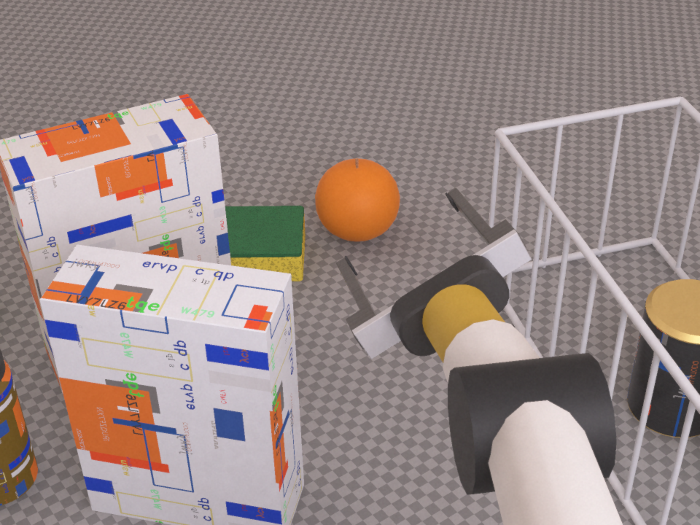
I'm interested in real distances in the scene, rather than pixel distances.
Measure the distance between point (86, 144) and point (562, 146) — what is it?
578 millimetres

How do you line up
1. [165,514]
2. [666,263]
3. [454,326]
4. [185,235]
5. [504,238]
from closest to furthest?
[454,326], [504,238], [165,514], [185,235], [666,263]

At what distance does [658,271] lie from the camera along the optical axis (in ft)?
3.493

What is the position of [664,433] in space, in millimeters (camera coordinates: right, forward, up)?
(250, 898, -136)

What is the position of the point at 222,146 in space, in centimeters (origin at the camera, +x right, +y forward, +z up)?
(-14.0, 124.3, 12.7)

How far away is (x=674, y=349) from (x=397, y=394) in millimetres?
231

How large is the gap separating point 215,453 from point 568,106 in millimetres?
697

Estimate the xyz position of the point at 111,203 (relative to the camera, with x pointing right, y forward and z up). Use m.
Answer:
(-0.180, 0.850, 0.044)

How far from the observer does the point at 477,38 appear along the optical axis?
142.8 centimetres

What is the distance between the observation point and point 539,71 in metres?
1.360

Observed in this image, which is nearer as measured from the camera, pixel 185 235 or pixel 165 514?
pixel 165 514

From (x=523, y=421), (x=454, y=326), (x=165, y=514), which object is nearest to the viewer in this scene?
(x=523, y=421)

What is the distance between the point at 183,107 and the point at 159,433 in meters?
0.263

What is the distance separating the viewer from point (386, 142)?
4.082 ft

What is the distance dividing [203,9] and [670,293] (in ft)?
2.794

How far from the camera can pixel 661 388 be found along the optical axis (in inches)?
34.39

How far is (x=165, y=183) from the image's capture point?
0.861 meters

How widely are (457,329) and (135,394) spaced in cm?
23.5

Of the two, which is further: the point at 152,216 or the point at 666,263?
the point at 666,263

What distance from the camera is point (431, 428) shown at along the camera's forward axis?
3.001ft

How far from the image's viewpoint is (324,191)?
3.517ft

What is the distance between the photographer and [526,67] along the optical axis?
136.9cm
